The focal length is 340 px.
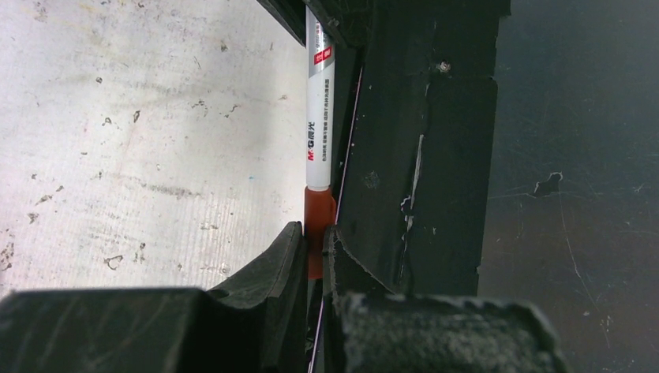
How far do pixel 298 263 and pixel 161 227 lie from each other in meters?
0.215

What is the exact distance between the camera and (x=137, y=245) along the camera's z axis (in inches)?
10.73

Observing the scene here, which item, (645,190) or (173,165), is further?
(645,190)

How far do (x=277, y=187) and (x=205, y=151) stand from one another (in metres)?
0.068

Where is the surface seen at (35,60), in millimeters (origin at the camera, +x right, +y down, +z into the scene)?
(-247, -106, 283)

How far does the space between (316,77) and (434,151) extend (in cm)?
21.7

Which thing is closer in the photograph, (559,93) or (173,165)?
(173,165)

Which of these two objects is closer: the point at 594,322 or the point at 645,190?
the point at 594,322

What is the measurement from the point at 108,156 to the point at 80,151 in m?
0.022

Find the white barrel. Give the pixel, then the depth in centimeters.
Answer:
[317,117], 12.8 centimeters

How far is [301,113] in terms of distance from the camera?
0.306m

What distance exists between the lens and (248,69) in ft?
1.002

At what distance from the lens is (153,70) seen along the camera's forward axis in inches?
11.59

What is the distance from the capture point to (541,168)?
0.325 meters

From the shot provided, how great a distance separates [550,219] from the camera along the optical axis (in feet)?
1.048

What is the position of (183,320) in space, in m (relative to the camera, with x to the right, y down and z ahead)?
(-0.014, 0.013, 0.032)

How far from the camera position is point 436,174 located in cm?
31.1

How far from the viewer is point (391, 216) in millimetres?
302
